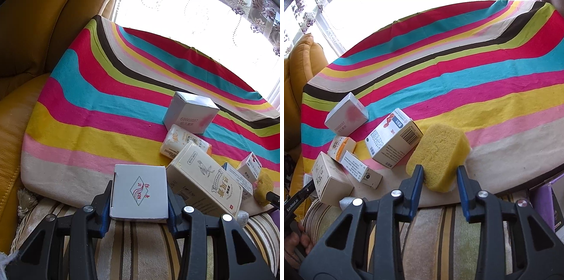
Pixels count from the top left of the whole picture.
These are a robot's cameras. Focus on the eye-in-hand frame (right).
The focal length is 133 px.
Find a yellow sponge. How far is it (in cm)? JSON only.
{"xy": [441, 152], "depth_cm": 11.8}
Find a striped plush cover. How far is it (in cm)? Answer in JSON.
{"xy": [443, 237], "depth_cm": 9.3}
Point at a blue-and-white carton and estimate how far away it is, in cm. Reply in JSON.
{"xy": [393, 141], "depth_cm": 14.8}
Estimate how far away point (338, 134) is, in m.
0.231
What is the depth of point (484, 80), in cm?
21.1
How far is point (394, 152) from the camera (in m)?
0.157
